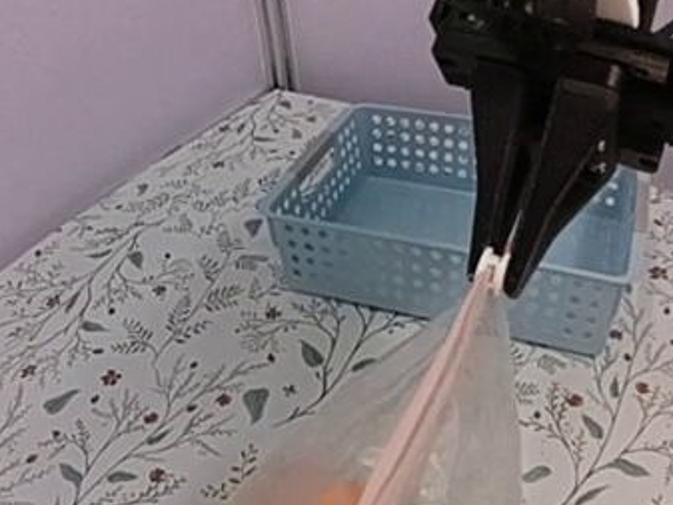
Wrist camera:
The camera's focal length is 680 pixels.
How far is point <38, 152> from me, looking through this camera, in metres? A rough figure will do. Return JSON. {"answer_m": 0.68}
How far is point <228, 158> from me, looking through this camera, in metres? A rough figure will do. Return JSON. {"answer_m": 0.79}
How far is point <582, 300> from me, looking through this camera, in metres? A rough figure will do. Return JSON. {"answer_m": 0.46}
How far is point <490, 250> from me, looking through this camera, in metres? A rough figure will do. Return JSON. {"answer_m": 0.24}
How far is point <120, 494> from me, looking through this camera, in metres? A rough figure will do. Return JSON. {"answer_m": 0.43}
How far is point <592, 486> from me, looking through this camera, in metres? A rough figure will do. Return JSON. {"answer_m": 0.40}
